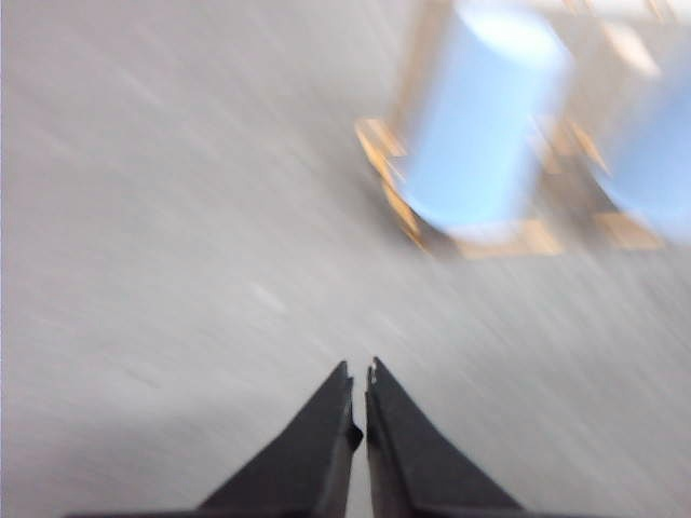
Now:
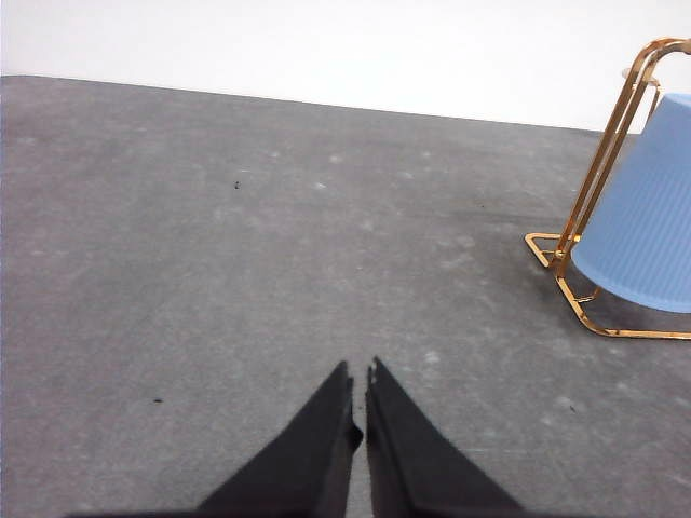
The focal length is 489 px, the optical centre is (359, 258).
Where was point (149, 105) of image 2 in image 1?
out of view
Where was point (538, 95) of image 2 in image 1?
out of view
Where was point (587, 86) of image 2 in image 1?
out of view
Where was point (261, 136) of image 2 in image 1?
[74, 28]
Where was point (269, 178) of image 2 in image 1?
[86, 91]
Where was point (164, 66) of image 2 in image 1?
out of view
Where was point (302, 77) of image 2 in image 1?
out of view
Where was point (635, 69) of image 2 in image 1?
out of view
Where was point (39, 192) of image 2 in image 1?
out of view
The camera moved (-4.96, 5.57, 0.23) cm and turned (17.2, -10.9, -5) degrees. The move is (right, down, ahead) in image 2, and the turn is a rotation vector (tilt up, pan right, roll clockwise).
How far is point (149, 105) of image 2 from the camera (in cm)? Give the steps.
In image 1: out of view, so can't triangulate
Estimated depth ≈ 60.7 cm
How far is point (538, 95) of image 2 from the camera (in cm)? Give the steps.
In image 1: out of view, so can't triangulate
Estimated depth ≈ 69.9 cm
